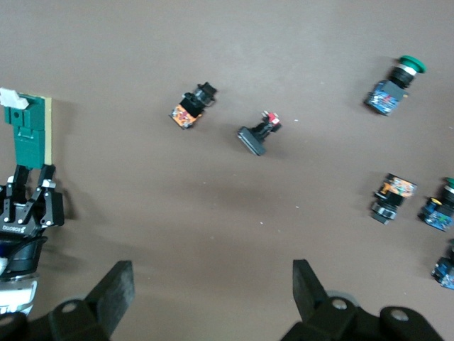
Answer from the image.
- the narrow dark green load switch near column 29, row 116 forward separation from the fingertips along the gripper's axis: 27.7 cm
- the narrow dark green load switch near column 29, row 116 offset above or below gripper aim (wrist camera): up: 11.4 cm
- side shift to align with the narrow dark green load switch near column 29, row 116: left: 29.7 cm
